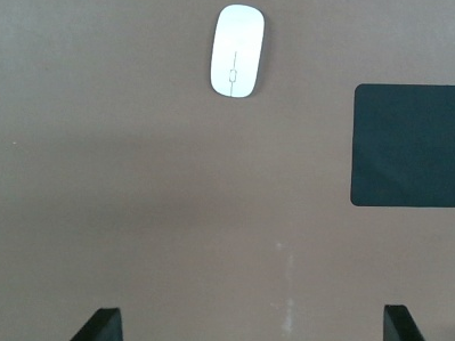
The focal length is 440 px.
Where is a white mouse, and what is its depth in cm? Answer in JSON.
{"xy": [240, 27], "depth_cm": 54.1}
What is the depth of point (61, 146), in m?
0.584
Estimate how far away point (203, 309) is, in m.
0.626
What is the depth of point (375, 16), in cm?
55.0
